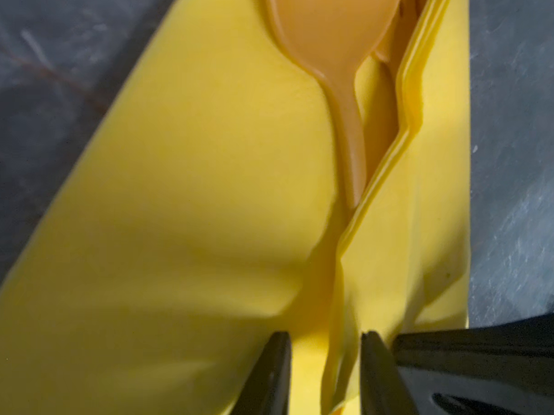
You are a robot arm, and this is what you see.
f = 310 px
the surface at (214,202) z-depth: 7.6 cm
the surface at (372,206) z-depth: 9.1 cm
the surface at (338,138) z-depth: 8.5 cm
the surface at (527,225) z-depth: 19.4 cm
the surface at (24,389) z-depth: 7.1 cm
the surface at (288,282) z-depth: 9.4 cm
